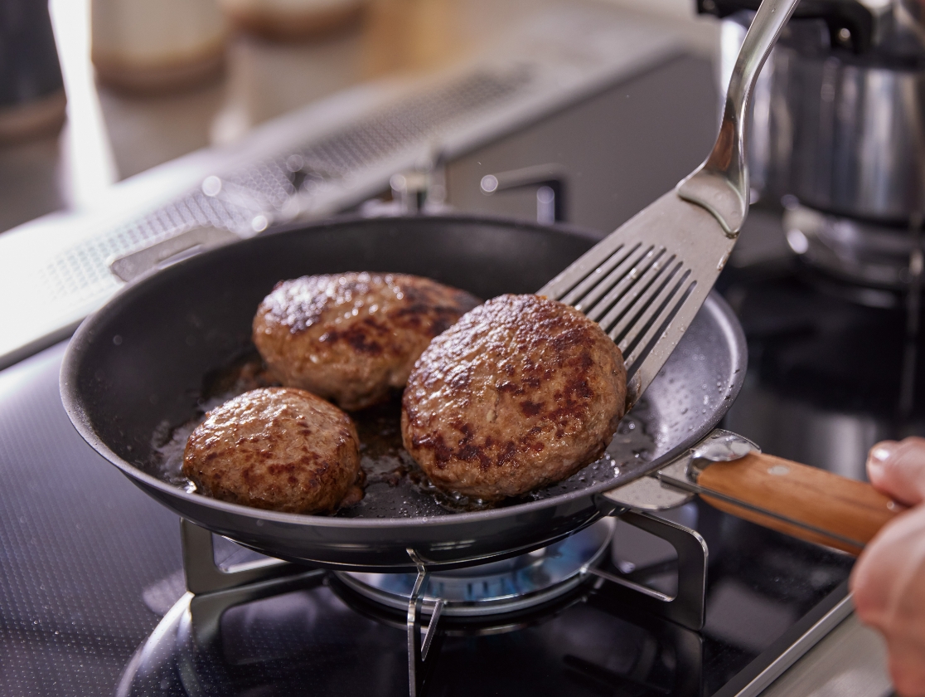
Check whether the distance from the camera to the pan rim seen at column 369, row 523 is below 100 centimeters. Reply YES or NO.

YES.

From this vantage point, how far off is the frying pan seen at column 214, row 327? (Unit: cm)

I'd say 67.3 centimeters.

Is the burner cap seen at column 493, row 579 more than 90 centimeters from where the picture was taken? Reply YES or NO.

NO.

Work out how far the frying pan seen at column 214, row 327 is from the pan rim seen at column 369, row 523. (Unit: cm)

21.2 centimeters

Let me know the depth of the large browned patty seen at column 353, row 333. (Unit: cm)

It's roughly 62.5 centimeters from the lens.

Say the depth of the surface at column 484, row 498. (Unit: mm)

561 millimeters or so.

